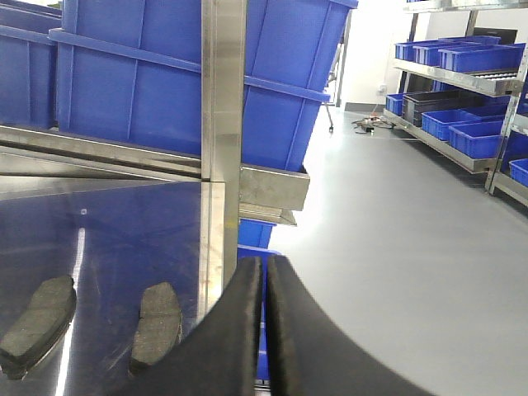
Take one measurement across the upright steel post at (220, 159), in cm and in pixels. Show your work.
Actual size ≈ 6.4 cm
Opposite edges: (200, 159), (240, 160)
Size in pixels = √((240 − 200)² + (160 − 159)²) = 40 px
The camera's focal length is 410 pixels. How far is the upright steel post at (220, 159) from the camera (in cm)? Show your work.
Depth = focal length × actual size / size in pixels = 410 × 6.4 / 40 = 65.6 cm
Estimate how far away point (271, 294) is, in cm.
9.9
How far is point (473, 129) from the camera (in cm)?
305.1
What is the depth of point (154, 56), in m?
0.662
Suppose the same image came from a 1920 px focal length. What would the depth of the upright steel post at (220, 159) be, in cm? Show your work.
Depth = focal length × actual size / size in pixels = 1920 × 6.4 / 40 = 307.2 cm
